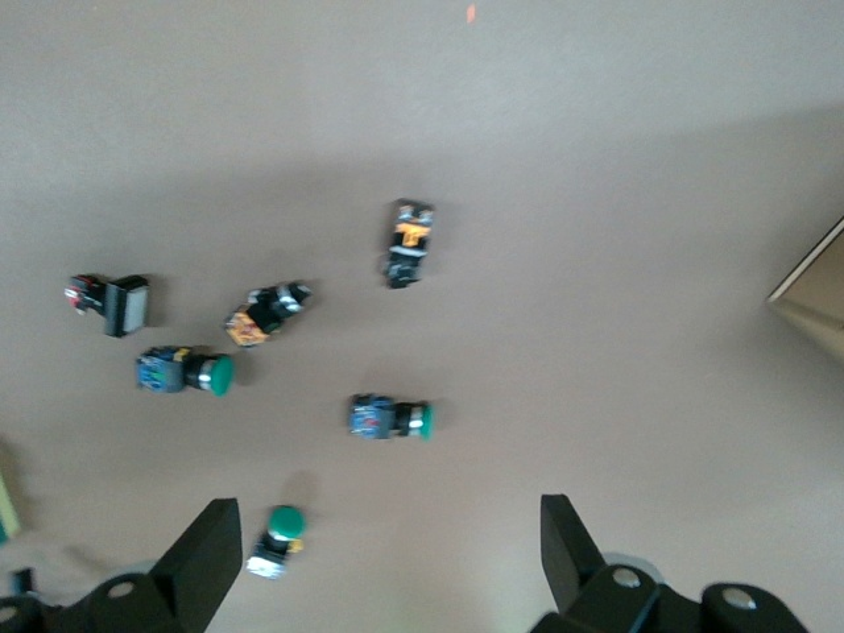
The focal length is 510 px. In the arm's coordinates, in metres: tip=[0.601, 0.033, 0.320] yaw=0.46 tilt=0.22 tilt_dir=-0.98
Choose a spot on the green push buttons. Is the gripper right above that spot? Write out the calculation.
Green push buttons: pixel (391, 418)
Where the gripper would land: (399, 276)
Gap right in the picture ≈ -0.012 m
Gap up in the picture ≈ -0.141 m
Picture right, in the arm's axes = (cos(yaw), sin(yaw)) = (cos(0.46), sin(0.46)) = (0.896, 0.444)
Picture up, in the arm's axes = (-sin(yaw), cos(yaw)) = (-0.444, 0.896)
Move = gap right * picture right + gap up * picture up = -0.012 * (0.896, 0.444) + (-0.141) * (-0.444, 0.896) = (0.052, -0.132) m
Goal = tip + move = (0.601, 0.033) + (0.052, -0.132) = (0.653, -0.099) m
Length of the move = sqrt(0.052^2 + (-0.132)^2) = 0.142 m
Lined up (within 0.02 m)? 0.142 >= 0.02, so no
